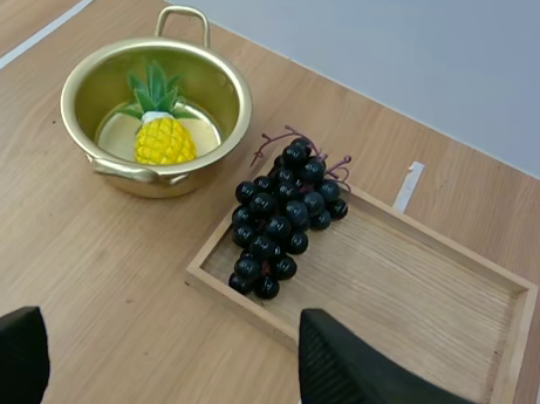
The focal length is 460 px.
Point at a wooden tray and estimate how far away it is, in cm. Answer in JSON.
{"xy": [438, 307], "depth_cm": 38.6}
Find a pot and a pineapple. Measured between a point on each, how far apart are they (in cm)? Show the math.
Pot: pixel (214, 87), depth: about 44.4 cm
Pineapple: pixel (163, 137), depth: about 39.6 cm
Difference in the image plane: about 7.2 cm
Depth difference = 44.4 - 39.6 = 4.8 cm
Straight-line distance = sqrt(difference in the image plane^2 + depth difference^2) = sqrt(7.2^2 + 4.8^2) = 8.7 cm
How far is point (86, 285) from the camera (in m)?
0.38
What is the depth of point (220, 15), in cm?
55.7
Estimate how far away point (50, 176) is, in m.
0.43
